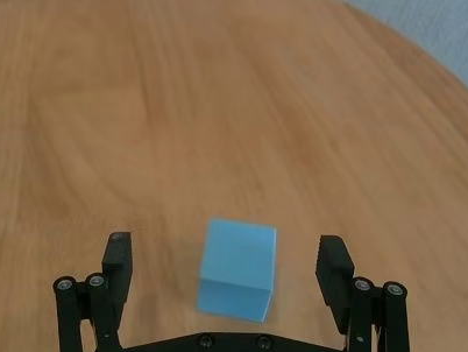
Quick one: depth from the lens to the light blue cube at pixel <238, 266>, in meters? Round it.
0.19 meters

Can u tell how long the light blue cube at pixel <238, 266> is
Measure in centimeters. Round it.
4 centimeters

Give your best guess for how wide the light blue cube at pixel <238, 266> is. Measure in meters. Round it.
0.03 meters

